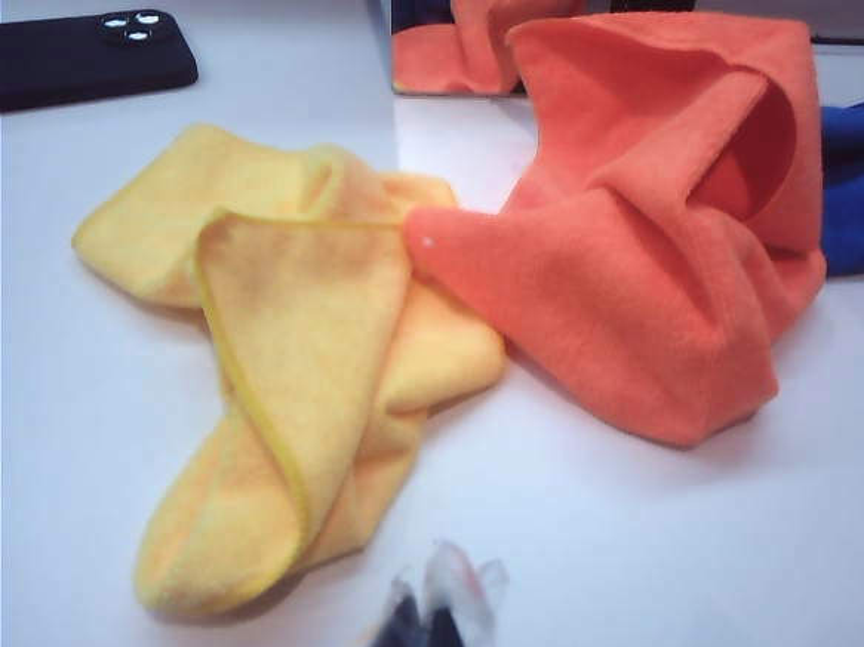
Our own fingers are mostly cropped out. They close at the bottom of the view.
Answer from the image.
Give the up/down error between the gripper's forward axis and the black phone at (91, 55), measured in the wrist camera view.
1.7 inches up.
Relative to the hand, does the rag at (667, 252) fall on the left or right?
Right.
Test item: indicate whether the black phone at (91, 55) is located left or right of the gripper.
Left.
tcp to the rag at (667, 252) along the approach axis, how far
7.2 inches.
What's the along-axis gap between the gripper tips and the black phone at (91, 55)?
14.5 inches.
